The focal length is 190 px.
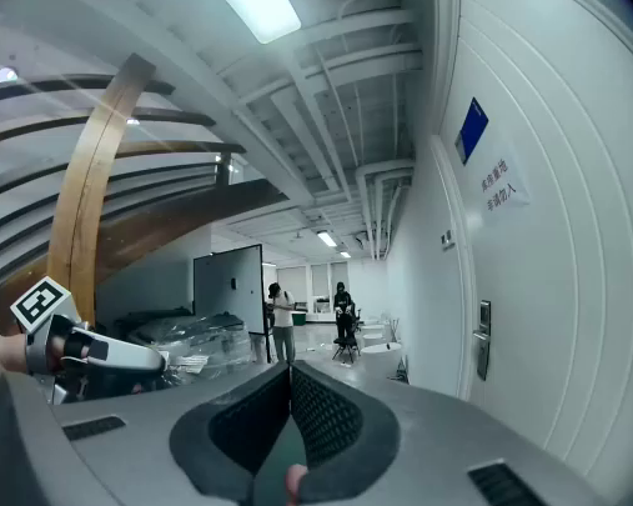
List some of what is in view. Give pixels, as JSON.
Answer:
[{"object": "door lock", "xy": [483, 340]}, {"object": "small blue sign", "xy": [471, 129]}]

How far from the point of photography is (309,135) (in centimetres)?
124.2

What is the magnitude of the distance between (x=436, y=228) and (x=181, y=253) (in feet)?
8.810

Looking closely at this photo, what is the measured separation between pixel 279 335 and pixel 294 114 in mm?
3244

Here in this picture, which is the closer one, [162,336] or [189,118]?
[162,336]

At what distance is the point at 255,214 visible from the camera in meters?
2.549

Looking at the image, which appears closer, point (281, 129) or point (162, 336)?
point (162, 336)

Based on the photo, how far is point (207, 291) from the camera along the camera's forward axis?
199.4 centimetres

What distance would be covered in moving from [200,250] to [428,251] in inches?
108.05

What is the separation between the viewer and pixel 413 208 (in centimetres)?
184.2

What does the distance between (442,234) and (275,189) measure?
5.305 ft

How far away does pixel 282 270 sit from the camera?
16.777ft

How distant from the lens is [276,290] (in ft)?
10.706

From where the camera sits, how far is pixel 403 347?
10.086ft

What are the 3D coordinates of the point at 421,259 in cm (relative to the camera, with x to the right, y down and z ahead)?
(104.3, 5.2, 178.3)

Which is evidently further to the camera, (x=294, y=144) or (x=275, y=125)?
(x=294, y=144)

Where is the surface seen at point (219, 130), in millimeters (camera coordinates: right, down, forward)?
(-640, -860, 1069)

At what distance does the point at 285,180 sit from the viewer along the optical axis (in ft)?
5.999
